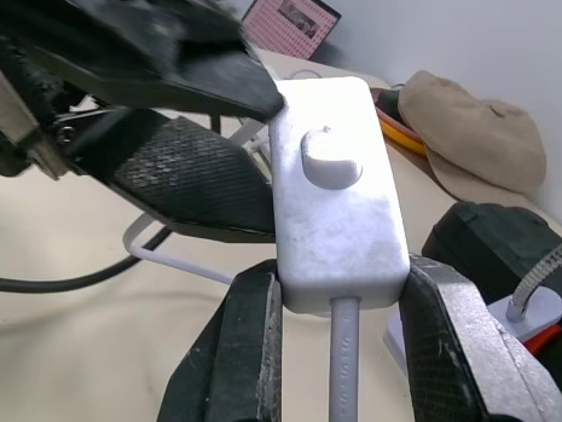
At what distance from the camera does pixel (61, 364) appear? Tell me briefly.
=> I'd estimate 20.9 cm.
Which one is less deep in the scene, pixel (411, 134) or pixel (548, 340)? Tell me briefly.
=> Pixel (548, 340) is closer.
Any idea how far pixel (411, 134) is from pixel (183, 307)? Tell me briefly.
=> Looks like 47.2 cm.
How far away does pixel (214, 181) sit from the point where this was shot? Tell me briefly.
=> Approximately 13.5 cm.
